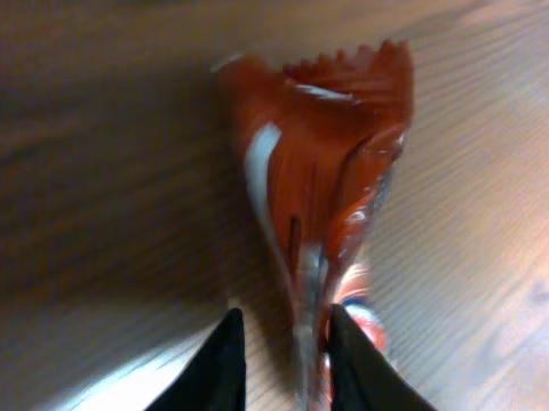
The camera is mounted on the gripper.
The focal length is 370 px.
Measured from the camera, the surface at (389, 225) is 0.15 meters away.
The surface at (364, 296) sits 0.14 meters from the camera.
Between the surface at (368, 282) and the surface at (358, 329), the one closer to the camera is the surface at (358, 329).
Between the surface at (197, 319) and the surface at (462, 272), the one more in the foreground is the surface at (197, 319).
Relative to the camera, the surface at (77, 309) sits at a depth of 0.08 meters.
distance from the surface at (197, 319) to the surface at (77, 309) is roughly 0.03 meters
